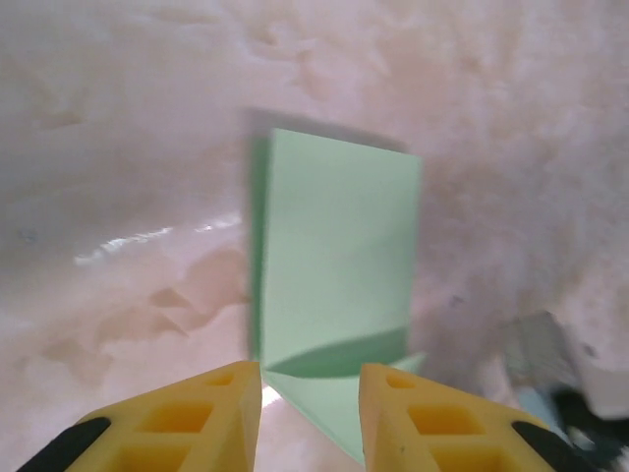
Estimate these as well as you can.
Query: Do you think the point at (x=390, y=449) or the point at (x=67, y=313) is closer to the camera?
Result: the point at (x=390, y=449)
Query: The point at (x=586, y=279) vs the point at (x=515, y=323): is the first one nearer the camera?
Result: no
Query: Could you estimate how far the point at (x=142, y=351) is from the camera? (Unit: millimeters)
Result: approximately 143 mm
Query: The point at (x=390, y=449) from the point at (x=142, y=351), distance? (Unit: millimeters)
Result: approximately 109 mm
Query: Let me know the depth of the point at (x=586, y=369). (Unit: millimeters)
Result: approximately 138 mm
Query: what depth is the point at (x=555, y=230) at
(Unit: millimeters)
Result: approximately 316 mm
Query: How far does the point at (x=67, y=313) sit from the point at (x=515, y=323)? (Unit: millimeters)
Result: approximately 166 mm
